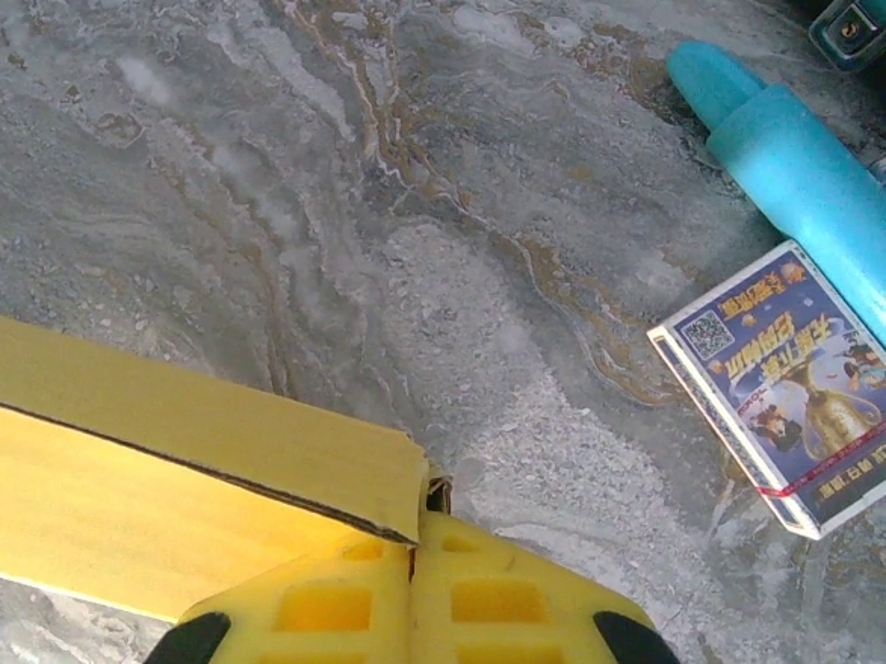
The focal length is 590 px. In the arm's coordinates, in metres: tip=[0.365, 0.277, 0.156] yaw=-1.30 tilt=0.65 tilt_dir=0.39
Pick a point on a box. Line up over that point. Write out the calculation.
Box: pixel (773, 356)
Going straight down, the gripper lands at: (443, 490)
Offset right in the picture ~ 0.119 m
Offset up in the picture ~ 0.045 m
Picture right, in the arm's axes = (cos(yaw), sin(yaw)) = (cos(-1.30), sin(-1.30)) = (0.267, -0.964)
Picture up, in the arm's axes = (-sin(yaw), cos(yaw)) = (0.964, 0.267)
Move = offset right * picture right + offset up * picture up = 0.119 * (0.267, -0.964) + 0.045 * (0.964, 0.267) = (0.075, -0.103) m
Goal = tip + move = (0.365, 0.277) + (0.075, -0.103) = (0.440, 0.174) m
Distance to move = sqrt(0.075**2 + (-0.103)**2) = 0.127 m
Lined up already (within 0.02 m)? 0.127 >= 0.02, so no
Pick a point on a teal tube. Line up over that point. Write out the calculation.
Teal tube: pixel (814, 189)
Going straight down, the gripper lands at: (443, 490)
Offset right in the picture ~ 0.135 m
Offset up in the picture ~ 0.102 m
Picture right, in the arm's axes = (cos(yaw), sin(yaw)) = (cos(-1.30), sin(-1.30)) = (0.267, -0.964)
Picture up, in the arm's axes = (-sin(yaw), cos(yaw)) = (0.964, 0.267)
Move = offset right * picture right + offset up * picture up = 0.135 * (0.267, -0.964) + 0.102 * (0.964, 0.267) = (0.134, -0.103) m
Goal = tip + move = (0.365, 0.277) + (0.134, -0.103) = (0.499, 0.174) m
Distance to move = sqrt(0.134**2 + (-0.103)**2) = 0.169 m
Lined up already (within 0.02 m)? 0.169 >= 0.02, so no
